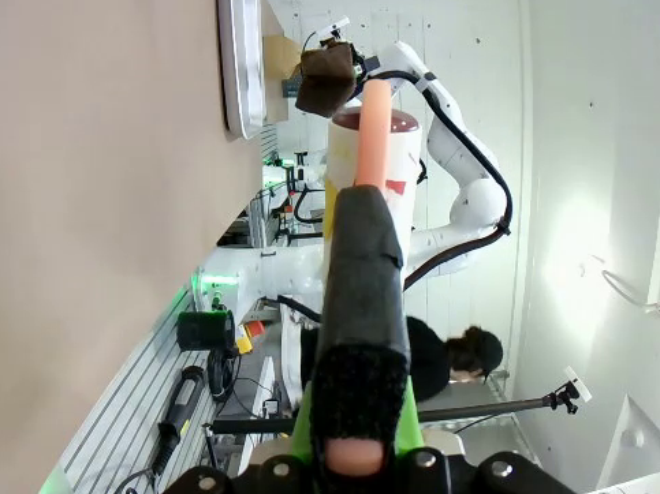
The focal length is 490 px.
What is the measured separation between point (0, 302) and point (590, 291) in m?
3.576

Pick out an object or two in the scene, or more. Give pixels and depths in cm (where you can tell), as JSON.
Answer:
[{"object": "cloth", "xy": [325, 77], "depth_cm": 84.1}, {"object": "table", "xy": [26, 201], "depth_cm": 24.3}, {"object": "pinkish core", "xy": [375, 135], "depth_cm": 17.8}, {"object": "tray", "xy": [232, 38]}]

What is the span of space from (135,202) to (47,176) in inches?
5.66

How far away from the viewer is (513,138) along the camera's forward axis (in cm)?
423.5

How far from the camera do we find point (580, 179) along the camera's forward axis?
330.8 centimetres

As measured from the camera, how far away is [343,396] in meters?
0.100

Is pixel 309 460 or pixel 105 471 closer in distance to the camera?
pixel 309 460

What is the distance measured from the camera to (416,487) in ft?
0.307

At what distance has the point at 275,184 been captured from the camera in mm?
2368

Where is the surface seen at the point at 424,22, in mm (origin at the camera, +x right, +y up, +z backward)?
(847, 2056, -4133)

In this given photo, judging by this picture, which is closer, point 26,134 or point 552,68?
point 26,134

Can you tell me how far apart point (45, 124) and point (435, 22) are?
4.486m

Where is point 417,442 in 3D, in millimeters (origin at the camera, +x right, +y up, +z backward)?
(21, -48, -113)

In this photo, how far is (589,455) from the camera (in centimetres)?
300.4

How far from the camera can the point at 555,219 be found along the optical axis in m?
3.747

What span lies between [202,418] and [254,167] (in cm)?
56.7

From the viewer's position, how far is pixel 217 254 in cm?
111.8

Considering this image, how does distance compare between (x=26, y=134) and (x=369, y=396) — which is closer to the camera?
(x=369, y=396)
